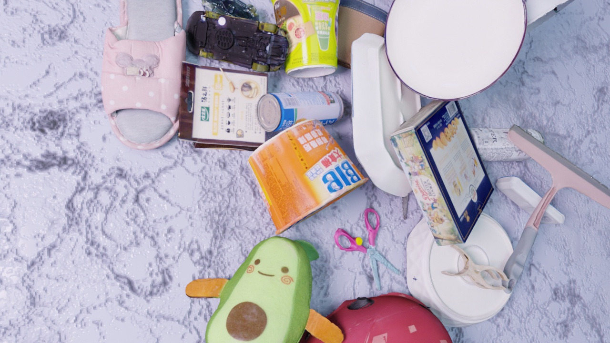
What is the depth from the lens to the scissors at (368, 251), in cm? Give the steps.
Opposite edges: (334, 234), (380, 290)
Actual span across the line of sight ≈ 11.6 cm
Span in the image = √((380 − 334)² + (290 − 234)²) = 72 px
Focal length ≈ 440 px
Distance = focal length × actual span / span in the image = 440 × 11.6 / 72 = 70.9 cm
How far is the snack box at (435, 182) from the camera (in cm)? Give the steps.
Opposite edges: (416, 113), (469, 235)
Actual span across the line of sight ≈ 20.2 cm
Span in the image = √((469 − 416)² + (235 − 113)²) = 133 px
Distance = focal length × actual span / span in the image = 440 × 20.2 / 133 = 66.8 cm
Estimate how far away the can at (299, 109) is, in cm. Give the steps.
Opposite edges: (257, 113), (344, 106)
Actual span across the line of sight ≈ 12.9 cm
Span in the image = √((344 − 257)² + (113 − 106)²) = 87 px
Distance = focal length × actual span / span in the image = 440 × 12.9 / 87 = 65.2 cm
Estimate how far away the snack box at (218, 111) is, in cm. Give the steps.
Opposite edges: (178, 134), (268, 134)
Actual span across the line of sight ≈ 13.1 cm
Span in the image = 268 − 178 = 90 px
Distance = focal length × actual span / span in the image = 440 × 13.1 / 90 = 64.0 cm
